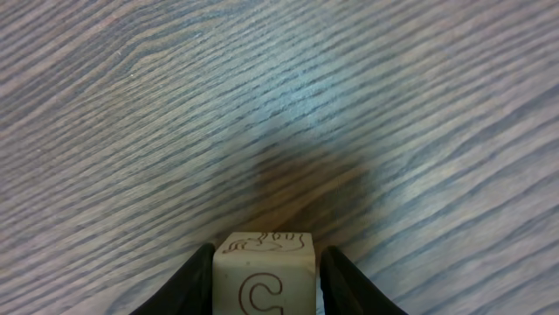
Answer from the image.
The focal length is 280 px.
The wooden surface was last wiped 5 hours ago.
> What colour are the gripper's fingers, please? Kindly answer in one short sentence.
The gripper's fingers are black.
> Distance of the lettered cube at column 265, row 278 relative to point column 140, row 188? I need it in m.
about 0.068 metres
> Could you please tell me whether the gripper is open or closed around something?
Closed around a block
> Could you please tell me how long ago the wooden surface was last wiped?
5 hours ago
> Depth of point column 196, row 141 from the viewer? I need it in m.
about 0.113 metres
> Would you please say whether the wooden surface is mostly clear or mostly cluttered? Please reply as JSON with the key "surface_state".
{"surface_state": "mostly clear"}
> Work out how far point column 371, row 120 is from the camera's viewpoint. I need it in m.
about 0.109 metres
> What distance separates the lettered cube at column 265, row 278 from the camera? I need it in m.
about 0.078 metres
